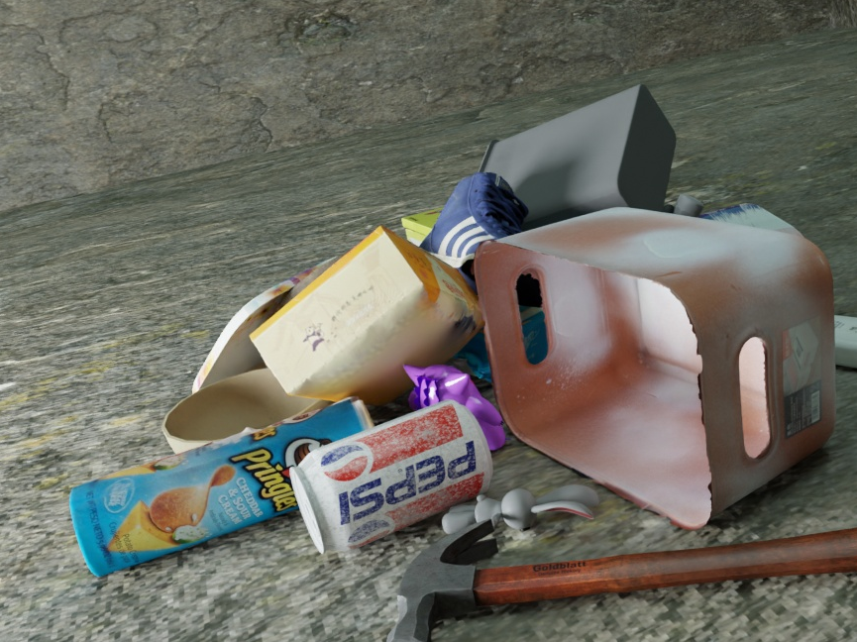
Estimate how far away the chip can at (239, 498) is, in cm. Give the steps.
Edges: (72, 525), (372, 426)
Actual span parallel to the image plane ≈ 25.0 cm
Span in pixels = sqrt((372 - 72)^2 + (525 - 426)^2) = 316 px
Focal length ≈ 910 px
Depth = focal length * actual span / span in pixels = 910 * 25.0 / 316 = 72.0 cm
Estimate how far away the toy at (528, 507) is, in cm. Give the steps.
Edges: (443, 515), (599, 503)
Actual span parallel to the image plane ≈ 11.2 cm
Span in pixels = sqrt((599 - 443)^2 + (515 - 503)^2) = 156 px
Depth = focal length * actual span / span in pixels = 910 * 11.2 / 156 = 65.3 cm
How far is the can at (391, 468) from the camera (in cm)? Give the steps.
Edges: (300, 512), (487, 442)
Actual span parallel to the image plane ≈ 15.0 cm
Span in pixels = sqrt((487 - 300)^2 + (512 - 442)^2) = 200 px
Depth = focal length * actual span / span in pixels = 910 * 15.0 / 200 = 68.2 cm
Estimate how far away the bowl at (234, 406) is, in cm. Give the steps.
Edges: (172, 450), (326, 403)
Actual span parallel to the image plane ≈ 14.9 cm
Span in pixels = sqrt((326 - 172)^2 + (450 - 403)^2) = 161 px
Depth = focal length * actual span / span in pixels = 910 * 14.9 / 161 = 84.2 cm
